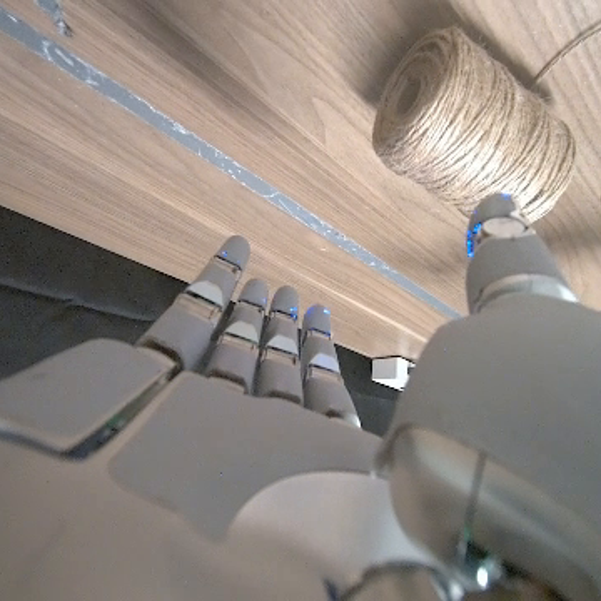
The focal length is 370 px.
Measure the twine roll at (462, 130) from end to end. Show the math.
Actual size ~ 11.5 cm
Edge pixels: (394, 73), (552, 206)
Size in pixels = sqrt((552 - 394)**2 + (206 - 73)**2) = 207 px
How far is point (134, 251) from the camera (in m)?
0.484
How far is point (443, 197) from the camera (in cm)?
22.5
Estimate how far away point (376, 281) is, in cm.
48.6
